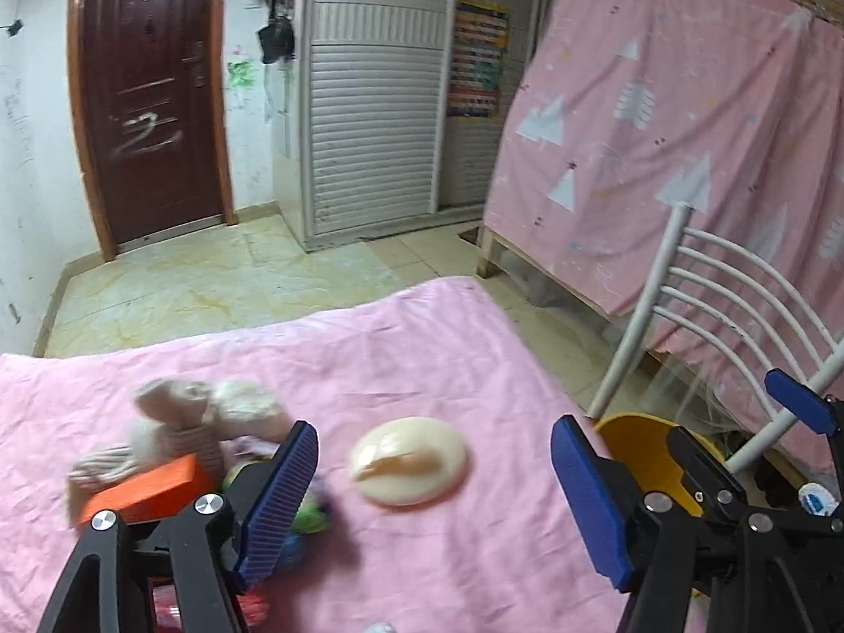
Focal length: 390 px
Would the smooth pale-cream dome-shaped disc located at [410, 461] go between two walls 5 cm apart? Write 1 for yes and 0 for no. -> 0
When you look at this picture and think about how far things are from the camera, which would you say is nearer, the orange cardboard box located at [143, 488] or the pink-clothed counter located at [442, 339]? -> The orange cardboard box is closer.
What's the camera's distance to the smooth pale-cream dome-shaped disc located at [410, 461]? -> About 22.4 cm from the camera.
